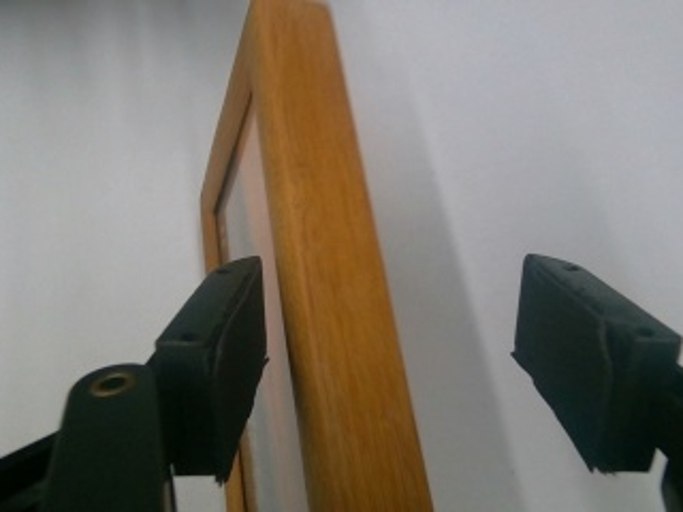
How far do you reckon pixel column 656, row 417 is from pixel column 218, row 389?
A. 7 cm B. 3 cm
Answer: A
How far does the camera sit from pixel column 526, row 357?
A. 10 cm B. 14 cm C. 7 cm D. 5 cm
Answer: A
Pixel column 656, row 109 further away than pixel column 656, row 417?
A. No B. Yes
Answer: B
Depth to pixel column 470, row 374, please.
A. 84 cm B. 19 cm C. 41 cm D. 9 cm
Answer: B
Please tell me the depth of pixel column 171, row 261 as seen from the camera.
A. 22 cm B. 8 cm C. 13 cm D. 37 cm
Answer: A
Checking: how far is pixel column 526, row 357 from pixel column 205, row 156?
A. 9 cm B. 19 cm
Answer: B
